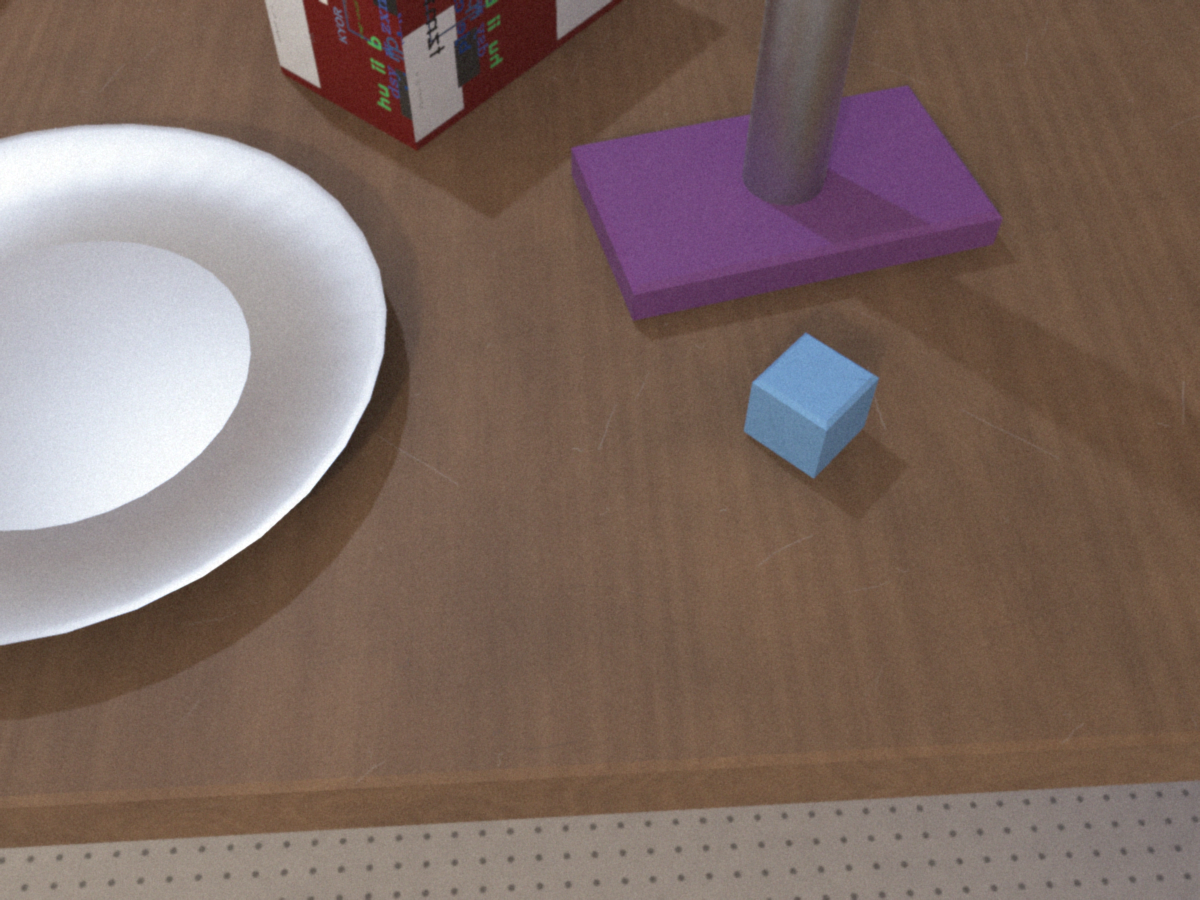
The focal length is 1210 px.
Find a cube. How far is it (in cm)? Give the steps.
Location: (809, 404)
Edge pixels: (776, 452), (840, 355)
Apparent size = √((840 − 776)² + (452 − 355)²) = 116 px
Physical size ≈ 3.1 cm
Depth = focal length × physical size / apparent size = 1210 × 3.1 / 116 = 32.3 cm
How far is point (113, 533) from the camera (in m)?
0.307
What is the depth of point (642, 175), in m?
0.380
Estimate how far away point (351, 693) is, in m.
0.291
